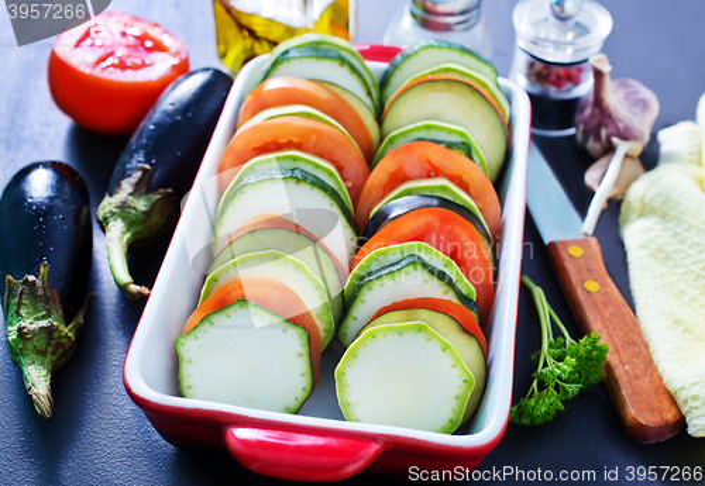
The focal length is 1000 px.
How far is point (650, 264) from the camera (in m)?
0.552
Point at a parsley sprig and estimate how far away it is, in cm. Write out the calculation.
Pixel: (557, 366)
Edges: (543, 292), (544, 421)
Span in pixels = √((544 − 543)² + (421 − 292)²) = 129 px
Actual span ≈ 6.4 cm
Depth = focal length × actual span ÷ span in pixels = 1000 × 6.4 ÷ 129 = 49.6 cm
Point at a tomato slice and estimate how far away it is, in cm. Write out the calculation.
Pixel: (298, 141)
Edges: (230, 141), (364, 159)
Span in pixels = √((364 − 230)² + (159 − 141)²) = 135 px
Actual span ≈ 7.0 cm
Depth = focal length × actual span ÷ span in pixels = 1000 × 7.0 ÷ 135 = 51.9 cm
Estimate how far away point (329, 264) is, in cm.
48.2
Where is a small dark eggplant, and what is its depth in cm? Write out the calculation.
Pixel: (158, 166)
Edges: (113, 276), (209, 68)
Span in pixels = √((209 − 113)² + (276 − 68)²) = 229 px
Actual span ≈ 13.3 cm
Depth = focal length × actual span ÷ span in pixels = 1000 × 13.3 ÷ 229 = 58.1 cm
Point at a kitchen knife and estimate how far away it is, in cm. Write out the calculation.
Pixel: (599, 309)
Edges: (532, 142), (661, 438)
Span in pixels = √((661 − 532)² + (438 − 142)²) = 323 px
Actual span ≈ 17.2 cm
Depth = focal length × actual span ÷ span in pixels = 1000 × 17.2 ÷ 323 = 53.3 cm
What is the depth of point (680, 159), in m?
0.611
